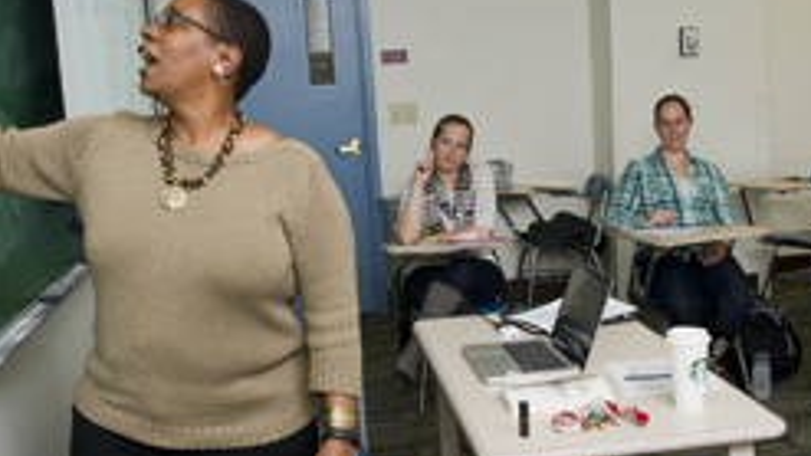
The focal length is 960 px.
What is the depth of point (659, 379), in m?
2.105
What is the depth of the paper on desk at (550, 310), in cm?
259.0
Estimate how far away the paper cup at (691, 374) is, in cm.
194.9
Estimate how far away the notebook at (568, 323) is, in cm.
227.0
